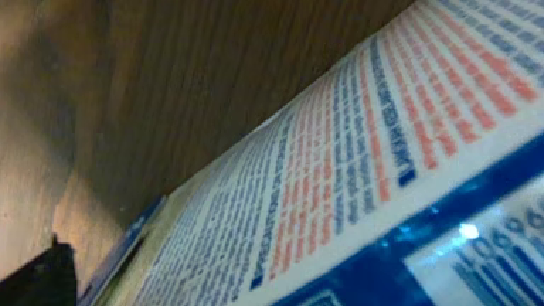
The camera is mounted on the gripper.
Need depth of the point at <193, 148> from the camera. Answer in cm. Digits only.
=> 16.9
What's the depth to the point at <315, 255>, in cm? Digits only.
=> 6.6
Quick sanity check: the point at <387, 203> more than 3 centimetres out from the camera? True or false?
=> True.
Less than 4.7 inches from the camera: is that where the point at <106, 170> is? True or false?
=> False.
